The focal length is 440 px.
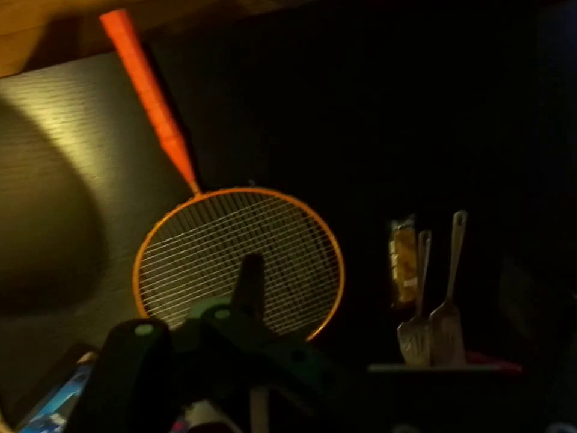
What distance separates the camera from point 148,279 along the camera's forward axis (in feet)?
2.022

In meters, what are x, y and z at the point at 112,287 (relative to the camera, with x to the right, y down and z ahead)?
(-0.243, 0.098, 0.617)

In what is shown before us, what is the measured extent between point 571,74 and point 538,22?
9.4cm

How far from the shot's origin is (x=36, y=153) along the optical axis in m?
0.536

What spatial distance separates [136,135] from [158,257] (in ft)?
0.547

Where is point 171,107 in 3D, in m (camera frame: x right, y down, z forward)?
(-0.140, -0.131, 0.535)

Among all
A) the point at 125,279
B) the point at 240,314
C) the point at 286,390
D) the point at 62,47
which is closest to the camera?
the point at 286,390

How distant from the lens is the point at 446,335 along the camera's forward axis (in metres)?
0.724

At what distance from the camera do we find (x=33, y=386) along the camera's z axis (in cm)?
65.8

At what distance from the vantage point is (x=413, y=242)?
645 millimetres

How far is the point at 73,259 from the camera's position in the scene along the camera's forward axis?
594 mm

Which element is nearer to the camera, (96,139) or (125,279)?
(96,139)

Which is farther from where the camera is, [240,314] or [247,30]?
[247,30]

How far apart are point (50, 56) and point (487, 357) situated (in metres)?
1.222

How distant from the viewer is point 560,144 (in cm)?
63.9

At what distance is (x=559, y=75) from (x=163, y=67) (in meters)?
0.525

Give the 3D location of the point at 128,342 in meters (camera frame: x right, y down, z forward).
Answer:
(-0.037, 0.029, 0.104)

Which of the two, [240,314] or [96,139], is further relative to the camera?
[96,139]

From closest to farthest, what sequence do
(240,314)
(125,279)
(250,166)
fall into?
(240,314) → (250,166) → (125,279)

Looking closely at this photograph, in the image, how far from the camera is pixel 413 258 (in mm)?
652

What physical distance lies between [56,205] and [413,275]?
502 mm

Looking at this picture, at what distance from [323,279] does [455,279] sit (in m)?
0.220

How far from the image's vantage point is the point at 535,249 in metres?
0.704
